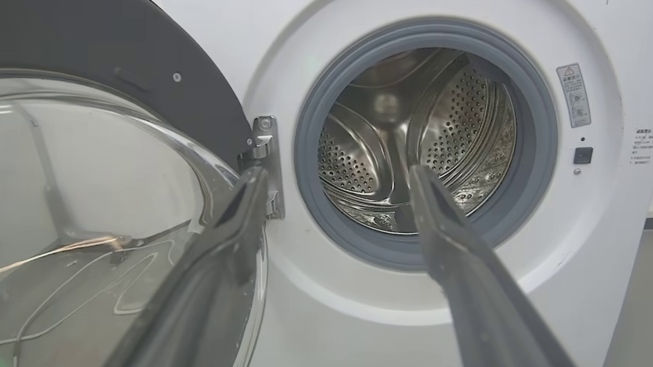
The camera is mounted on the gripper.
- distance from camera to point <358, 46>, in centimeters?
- around 42.4 cm
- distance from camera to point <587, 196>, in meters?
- around 0.477 m
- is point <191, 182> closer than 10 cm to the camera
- no
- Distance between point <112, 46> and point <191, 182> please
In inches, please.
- around 4.5 in
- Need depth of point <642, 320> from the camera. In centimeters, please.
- around 80.4 cm
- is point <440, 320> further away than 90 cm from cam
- no
